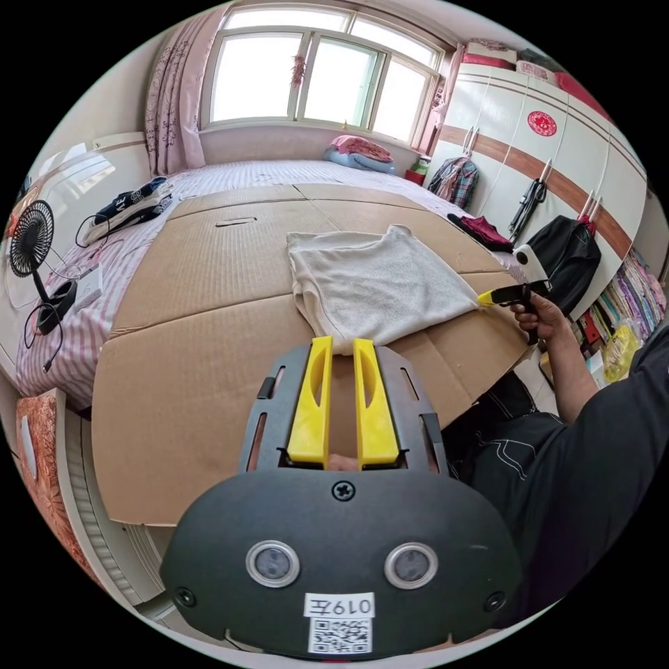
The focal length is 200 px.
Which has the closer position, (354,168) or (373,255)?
(373,255)

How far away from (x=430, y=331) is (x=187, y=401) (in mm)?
429

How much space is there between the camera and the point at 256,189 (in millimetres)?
788

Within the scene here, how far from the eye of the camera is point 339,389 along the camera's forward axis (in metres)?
0.266

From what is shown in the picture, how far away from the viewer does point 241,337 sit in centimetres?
28.5

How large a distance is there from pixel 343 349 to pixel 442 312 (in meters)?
0.246

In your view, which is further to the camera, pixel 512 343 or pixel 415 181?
pixel 415 181

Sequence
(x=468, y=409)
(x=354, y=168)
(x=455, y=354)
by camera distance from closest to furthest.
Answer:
(x=468, y=409) → (x=455, y=354) → (x=354, y=168)

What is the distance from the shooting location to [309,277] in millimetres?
320

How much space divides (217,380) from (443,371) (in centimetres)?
36.3

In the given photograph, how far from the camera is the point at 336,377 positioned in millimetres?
275

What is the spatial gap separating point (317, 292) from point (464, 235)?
1.053 metres

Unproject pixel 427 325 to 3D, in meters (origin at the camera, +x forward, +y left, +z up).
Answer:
(0.355, -0.175, 0.027)

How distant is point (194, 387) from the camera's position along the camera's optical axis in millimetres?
225

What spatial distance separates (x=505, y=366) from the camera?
0.355 meters

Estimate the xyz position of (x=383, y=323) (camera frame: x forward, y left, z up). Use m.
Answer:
(0.331, -0.080, 0.029)

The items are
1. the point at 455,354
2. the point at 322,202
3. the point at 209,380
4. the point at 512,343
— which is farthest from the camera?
the point at 322,202

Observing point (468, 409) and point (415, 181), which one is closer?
point (468, 409)

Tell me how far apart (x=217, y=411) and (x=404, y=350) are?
302 millimetres

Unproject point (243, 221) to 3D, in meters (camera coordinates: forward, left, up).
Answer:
(0.530, 0.304, 0.382)

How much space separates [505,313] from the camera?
0.482m

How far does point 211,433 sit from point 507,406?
1.937 ft

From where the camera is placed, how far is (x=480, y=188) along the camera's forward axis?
5.785 ft
